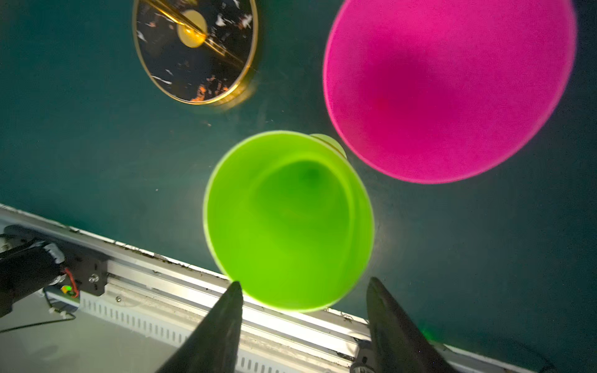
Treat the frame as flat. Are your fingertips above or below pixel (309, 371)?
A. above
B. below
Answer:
A
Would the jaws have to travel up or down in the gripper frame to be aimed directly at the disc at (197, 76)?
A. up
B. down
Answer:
A
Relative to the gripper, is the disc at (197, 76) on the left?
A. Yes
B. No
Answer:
A
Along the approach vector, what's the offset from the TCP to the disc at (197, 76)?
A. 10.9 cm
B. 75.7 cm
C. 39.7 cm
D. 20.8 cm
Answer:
D
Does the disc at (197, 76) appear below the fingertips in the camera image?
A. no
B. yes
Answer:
A
